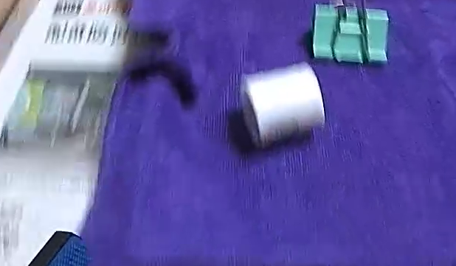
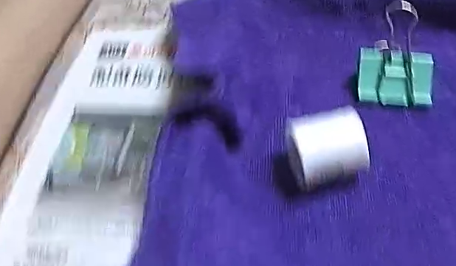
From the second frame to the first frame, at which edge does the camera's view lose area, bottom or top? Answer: top
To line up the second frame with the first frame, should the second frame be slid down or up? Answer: up
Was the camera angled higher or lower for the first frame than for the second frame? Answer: lower
